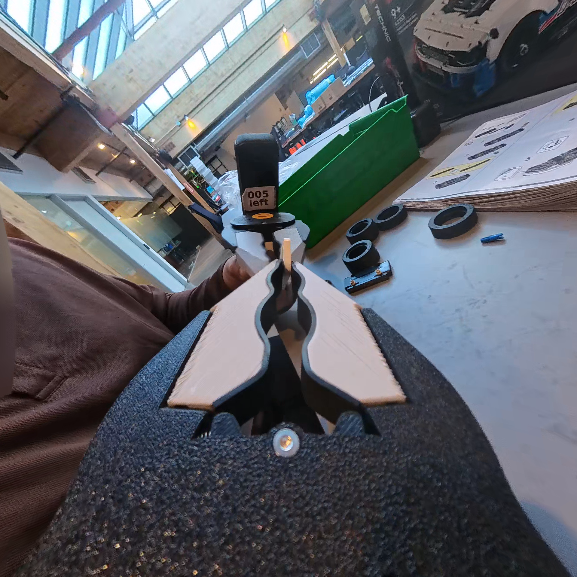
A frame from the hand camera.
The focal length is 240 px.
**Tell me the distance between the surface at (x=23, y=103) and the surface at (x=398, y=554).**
Just about 5564 millimeters.

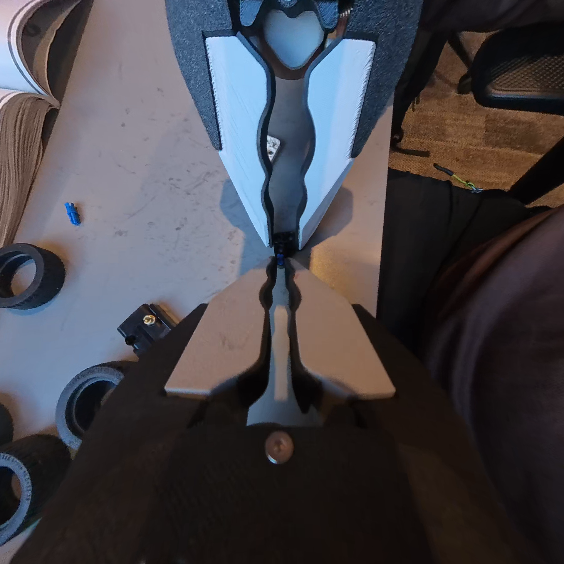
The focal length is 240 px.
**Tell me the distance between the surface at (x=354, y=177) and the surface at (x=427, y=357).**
Just about 160 millimeters.

